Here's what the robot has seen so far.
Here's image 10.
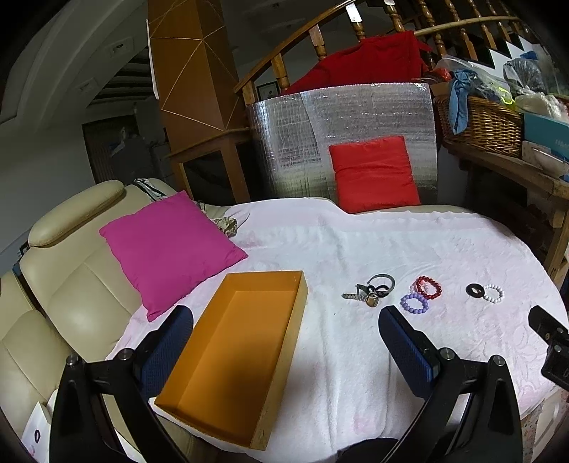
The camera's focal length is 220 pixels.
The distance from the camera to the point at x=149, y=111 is 3.59 m.
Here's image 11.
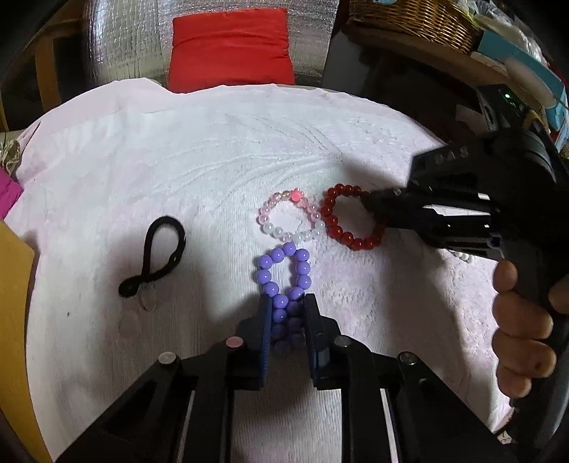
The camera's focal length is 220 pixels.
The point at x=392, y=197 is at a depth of 0.14 m.
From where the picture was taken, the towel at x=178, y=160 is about 0.20 m away.
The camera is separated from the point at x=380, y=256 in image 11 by 0.16 m.
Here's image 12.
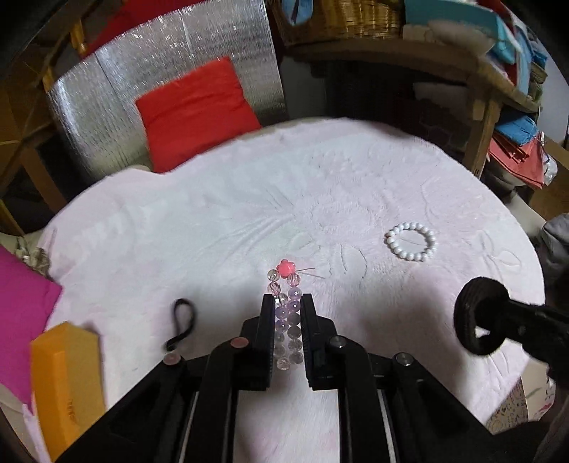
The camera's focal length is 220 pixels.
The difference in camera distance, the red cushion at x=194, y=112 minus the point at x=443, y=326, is 0.44 m.
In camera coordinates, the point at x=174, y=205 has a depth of 0.39 m.
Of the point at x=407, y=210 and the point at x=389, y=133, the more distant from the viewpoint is the point at x=389, y=133.
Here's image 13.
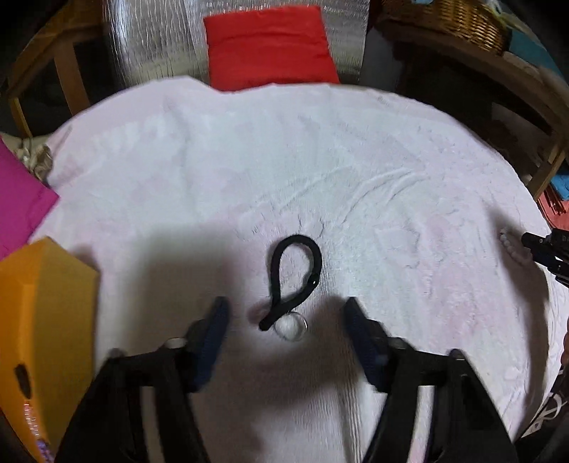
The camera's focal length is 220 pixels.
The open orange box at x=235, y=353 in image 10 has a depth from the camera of 0.40 m.
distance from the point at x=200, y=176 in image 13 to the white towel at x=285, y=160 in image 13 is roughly 0.09 m
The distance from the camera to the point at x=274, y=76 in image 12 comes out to 0.73 m.
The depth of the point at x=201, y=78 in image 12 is 0.60 m.
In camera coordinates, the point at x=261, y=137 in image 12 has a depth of 0.53 m.
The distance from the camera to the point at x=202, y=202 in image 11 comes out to 0.17 m.
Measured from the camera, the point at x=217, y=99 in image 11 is 0.33 m away.
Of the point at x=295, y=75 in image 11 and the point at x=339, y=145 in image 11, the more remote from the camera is the point at x=295, y=75 in image 11.
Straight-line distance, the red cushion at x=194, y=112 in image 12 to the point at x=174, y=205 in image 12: 0.44 m.
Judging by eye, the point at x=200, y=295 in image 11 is 0.13 m from the camera.
